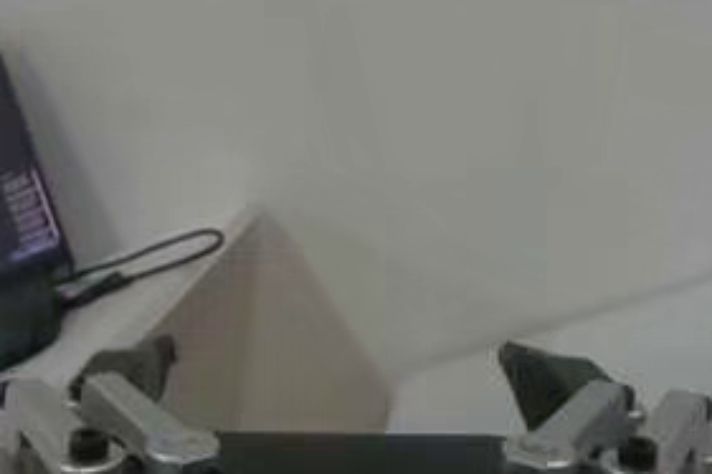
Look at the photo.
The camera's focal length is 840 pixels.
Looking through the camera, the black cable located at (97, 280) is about 26 inches away.
